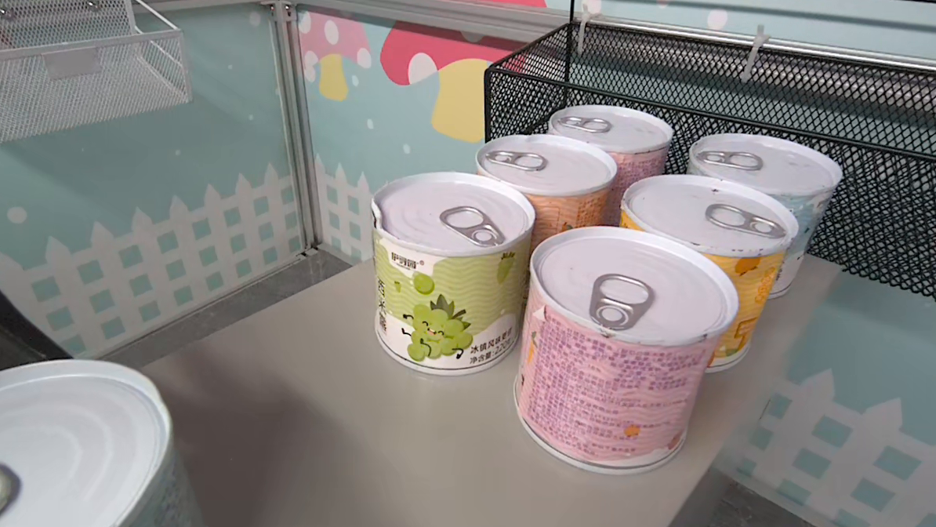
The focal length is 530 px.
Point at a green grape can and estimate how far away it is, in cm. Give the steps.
Pixel: (452, 223)
Opposite edges: (453, 172), (453, 374)
Apparent span = 374 − 172 = 202 px
Physical span ≈ 9.5 cm
Distance = focal length × physical span / apparent span = 530 × 9.5 / 202 = 24.9 cm
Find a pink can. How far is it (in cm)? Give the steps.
Pixel: (630, 315)
Opposite edges: (522, 337), (705, 364)
Apparent span = √((705 − 522)² + (364 − 337)²) = 185 px
Physical span ≈ 6.4 cm
Distance = focal length × physical span / apparent span = 530 × 6.4 / 185 = 18.3 cm
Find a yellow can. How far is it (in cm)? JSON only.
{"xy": [730, 220], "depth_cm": 23.8}
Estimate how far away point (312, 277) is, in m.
0.960
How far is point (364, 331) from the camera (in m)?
0.269
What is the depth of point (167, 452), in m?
0.130
